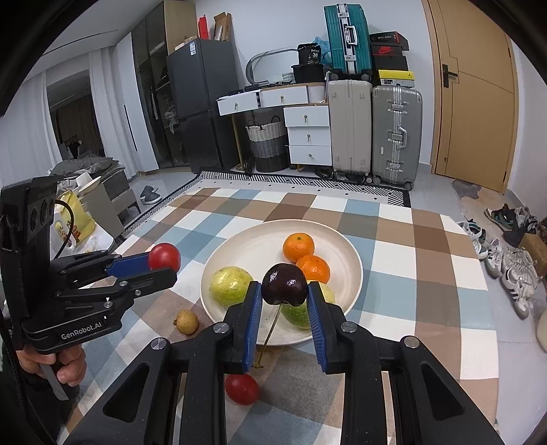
how far away is pixel column 282, row 72 from the camera in this shot
Answer in metres. Round it. Answer: 1.51
What is the range offset of pixel column 433, row 88 behind the dark cherry at column 284, row 284? Answer in metres. Round it. Answer: 0.95
Is the distance from the camera to pixel column 248, row 415 smaller than the distance from the camera to pixel column 456, row 191? Answer: yes
For pixel column 328, row 71 and pixel column 253, row 121, whose distance to the camera is larger? Answer: pixel column 253, row 121
